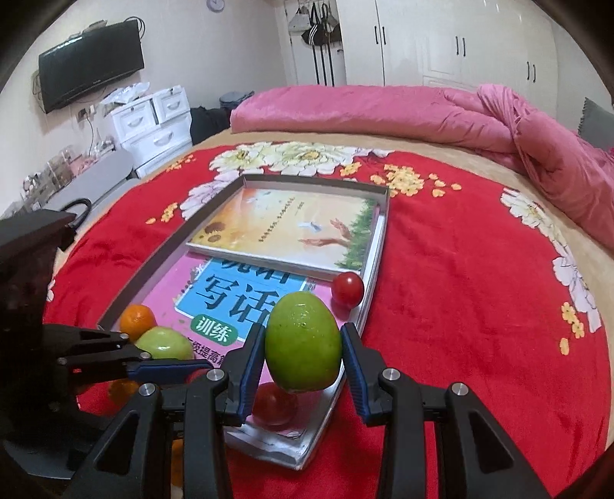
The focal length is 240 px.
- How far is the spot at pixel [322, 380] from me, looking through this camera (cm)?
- The depth is 10.4cm.
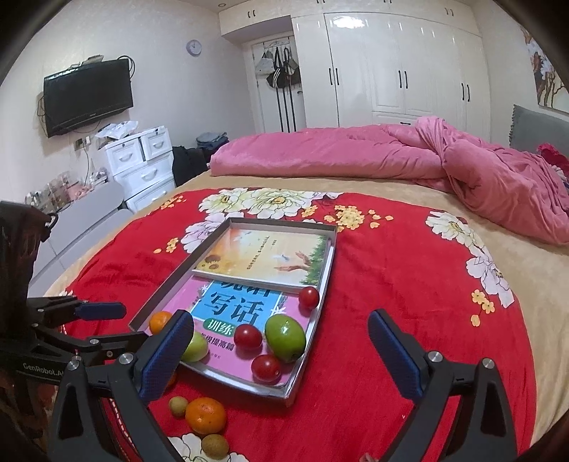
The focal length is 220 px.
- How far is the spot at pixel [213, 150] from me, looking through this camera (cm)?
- The depth is 195.5cm.
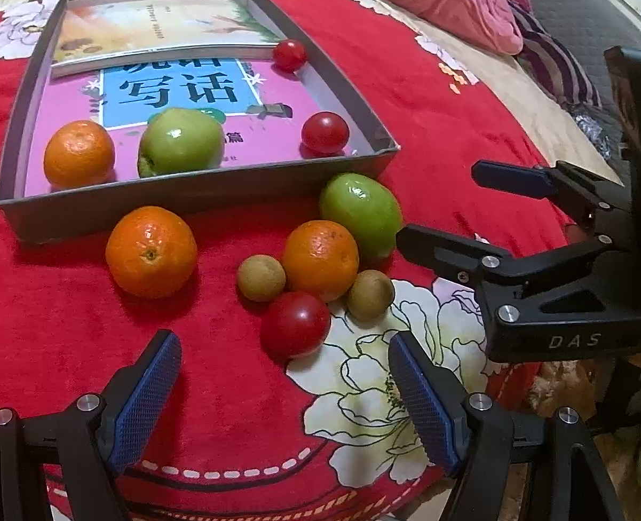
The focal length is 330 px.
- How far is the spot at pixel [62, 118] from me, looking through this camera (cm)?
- The depth is 14.8cm.
